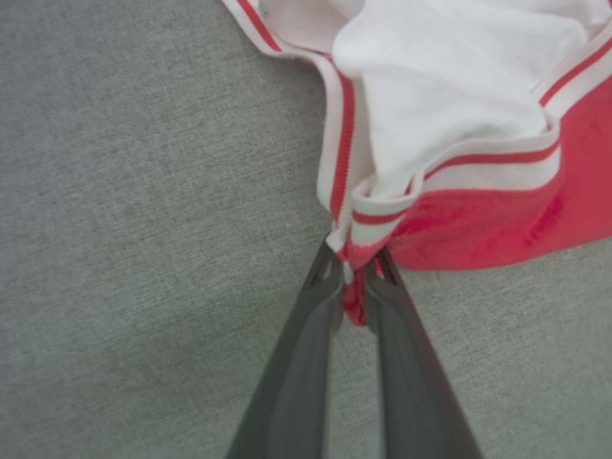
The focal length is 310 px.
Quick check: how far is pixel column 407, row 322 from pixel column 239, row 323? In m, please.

0.075 m

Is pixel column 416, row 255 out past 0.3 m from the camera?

No

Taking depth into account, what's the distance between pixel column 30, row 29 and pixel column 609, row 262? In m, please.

0.261 m

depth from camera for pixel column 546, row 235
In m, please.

0.121 m

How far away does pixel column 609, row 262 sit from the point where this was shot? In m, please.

0.127 m

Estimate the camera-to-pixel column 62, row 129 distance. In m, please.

0.119 m

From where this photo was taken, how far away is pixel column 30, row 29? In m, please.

0.118 m

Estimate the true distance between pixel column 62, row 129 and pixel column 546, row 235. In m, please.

0.196 m

